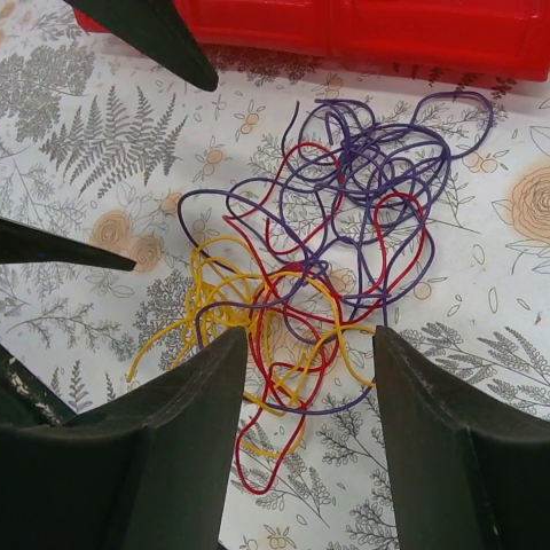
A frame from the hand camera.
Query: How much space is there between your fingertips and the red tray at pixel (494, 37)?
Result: 17 cm from the fingertips.
